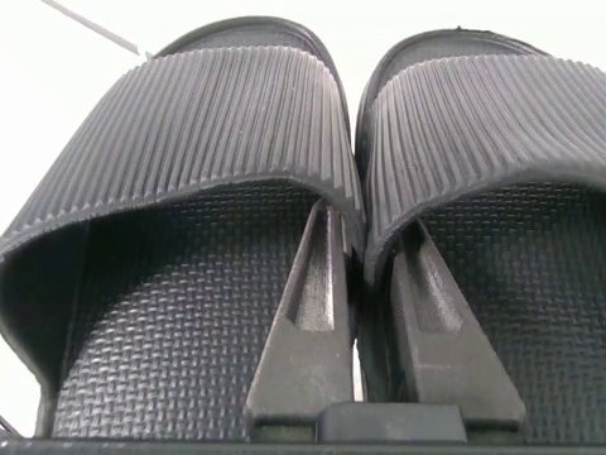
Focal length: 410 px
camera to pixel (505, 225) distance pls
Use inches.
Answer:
Close to 4.2 in.
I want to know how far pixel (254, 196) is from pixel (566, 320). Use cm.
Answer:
I get 8.6 cm.
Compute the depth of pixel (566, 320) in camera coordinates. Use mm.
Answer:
Around 96 mm.
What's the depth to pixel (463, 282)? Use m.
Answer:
The camera is 0.103 m from pixel (463, 282).
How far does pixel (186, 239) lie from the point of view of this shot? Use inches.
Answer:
It's about 4.4 in away.
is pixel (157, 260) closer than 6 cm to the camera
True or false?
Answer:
False
